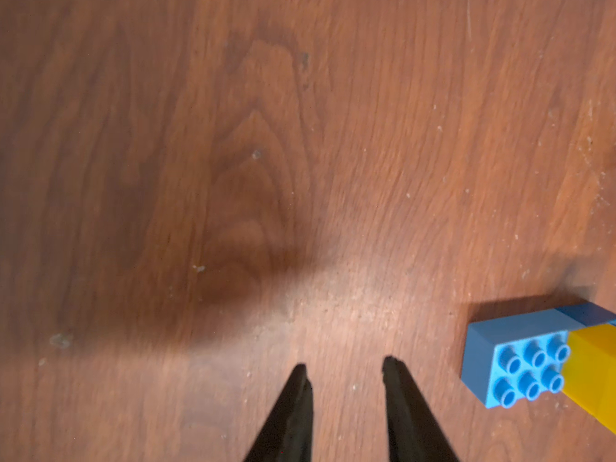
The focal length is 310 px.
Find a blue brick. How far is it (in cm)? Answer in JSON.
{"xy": [516, 354], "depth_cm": 16.7}
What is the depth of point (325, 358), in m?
0.147
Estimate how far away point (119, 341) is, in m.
0.114
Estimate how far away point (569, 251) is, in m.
0.200
